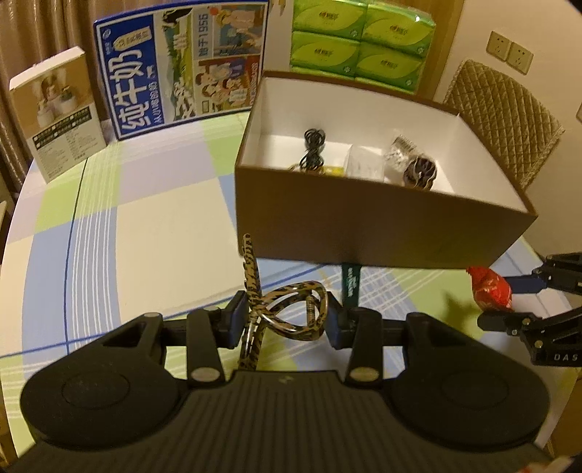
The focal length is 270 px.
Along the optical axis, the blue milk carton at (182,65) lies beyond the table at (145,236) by 6.7 centimetres.
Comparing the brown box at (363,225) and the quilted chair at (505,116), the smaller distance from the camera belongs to the brown box.
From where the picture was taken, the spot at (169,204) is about 32.6 centimetres away.
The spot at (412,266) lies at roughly 29.7 centimetres from the camera.
